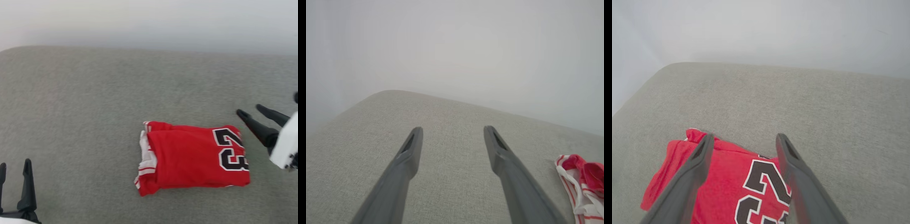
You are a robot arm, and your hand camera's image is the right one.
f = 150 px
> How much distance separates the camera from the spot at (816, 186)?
around 7.1 cm
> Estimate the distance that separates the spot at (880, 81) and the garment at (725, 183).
around 35.5 cm
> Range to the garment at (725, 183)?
around 21.3 cm
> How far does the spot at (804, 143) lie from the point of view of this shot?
around 27.1 cm
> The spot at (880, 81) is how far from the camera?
around 33.9 cm
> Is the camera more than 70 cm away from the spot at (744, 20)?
no
